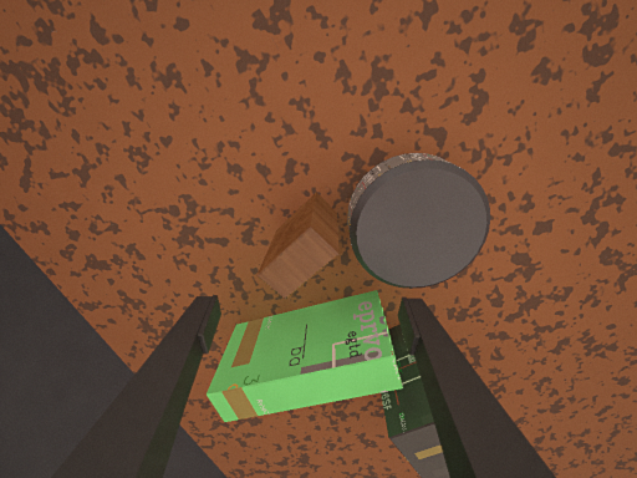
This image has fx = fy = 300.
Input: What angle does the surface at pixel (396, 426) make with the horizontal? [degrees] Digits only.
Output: 90
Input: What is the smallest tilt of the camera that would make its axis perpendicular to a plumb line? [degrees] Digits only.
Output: 66
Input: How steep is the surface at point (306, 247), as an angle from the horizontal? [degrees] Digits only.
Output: 0
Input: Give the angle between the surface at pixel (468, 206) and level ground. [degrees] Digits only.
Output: 0
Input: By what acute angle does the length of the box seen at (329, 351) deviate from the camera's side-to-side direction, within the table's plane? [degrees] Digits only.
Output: 18
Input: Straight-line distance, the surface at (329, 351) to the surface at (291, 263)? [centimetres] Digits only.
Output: 7.5
